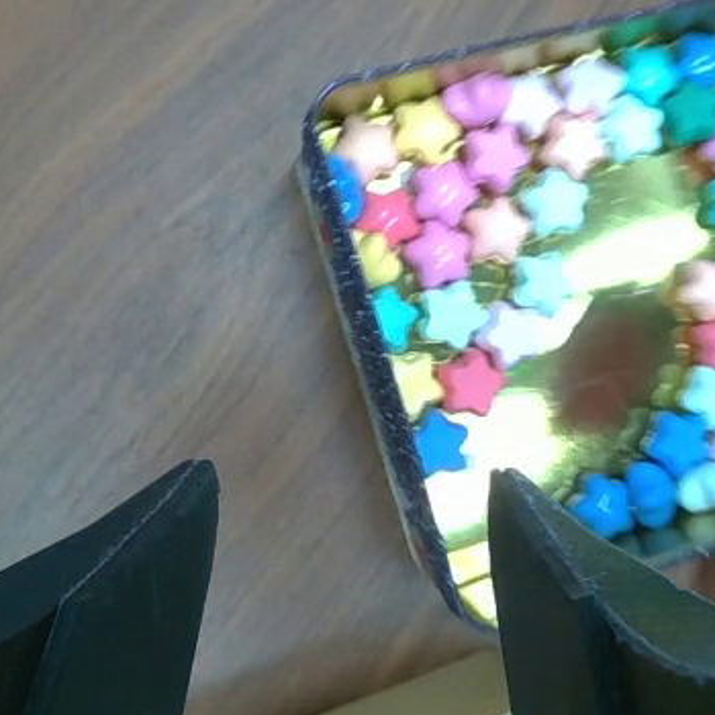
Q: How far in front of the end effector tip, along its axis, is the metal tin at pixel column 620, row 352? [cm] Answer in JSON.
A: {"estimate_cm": 11.6}
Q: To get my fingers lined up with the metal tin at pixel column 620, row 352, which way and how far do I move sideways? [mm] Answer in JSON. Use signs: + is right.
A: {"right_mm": 93}
